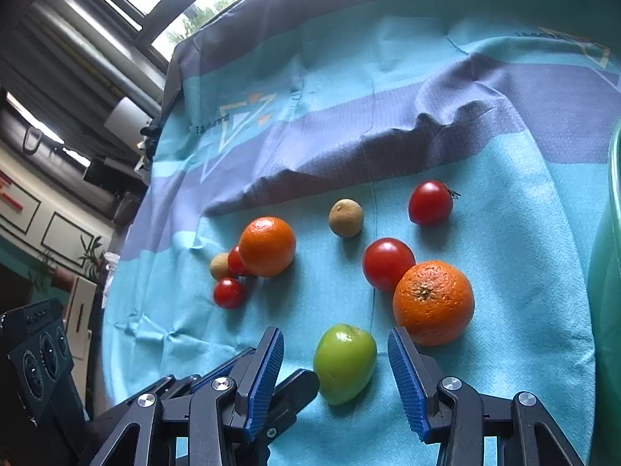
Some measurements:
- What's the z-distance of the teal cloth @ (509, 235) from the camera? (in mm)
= 124
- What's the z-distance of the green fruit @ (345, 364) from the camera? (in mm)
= 128
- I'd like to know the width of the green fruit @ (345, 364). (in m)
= 0.033
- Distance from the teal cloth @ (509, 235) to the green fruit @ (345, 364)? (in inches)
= 4.4
